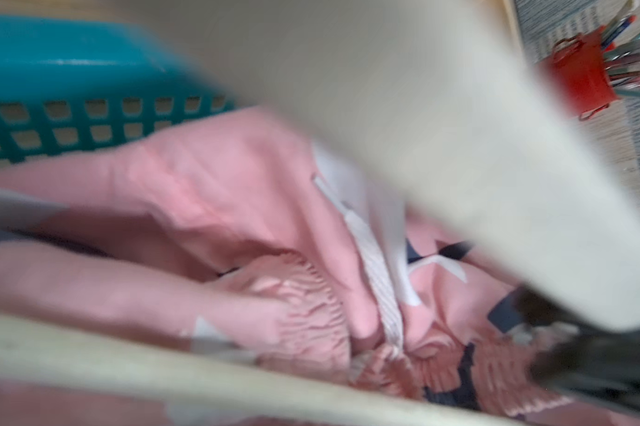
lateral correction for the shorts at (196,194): left
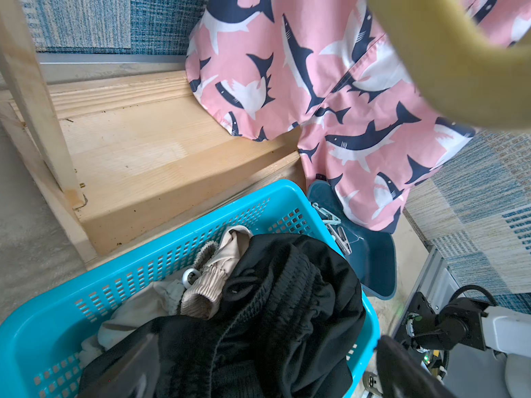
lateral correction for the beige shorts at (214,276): left
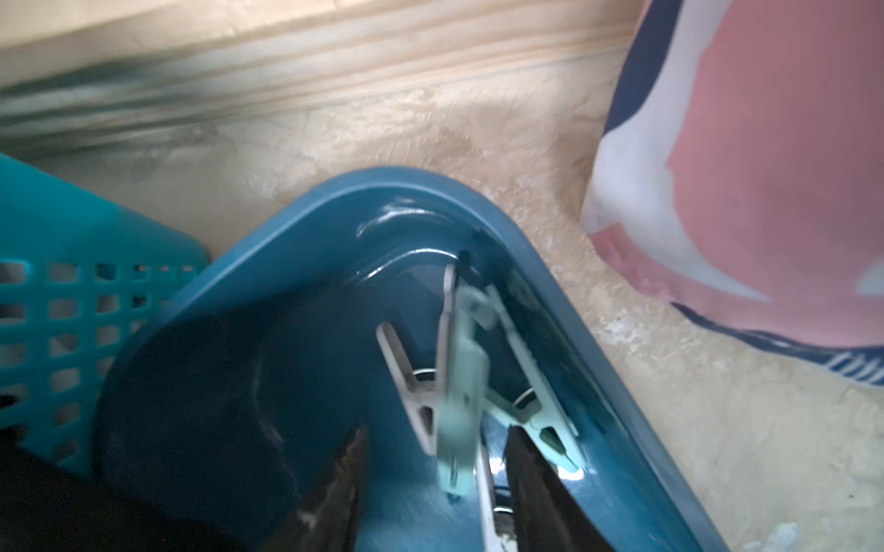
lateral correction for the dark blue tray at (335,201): left
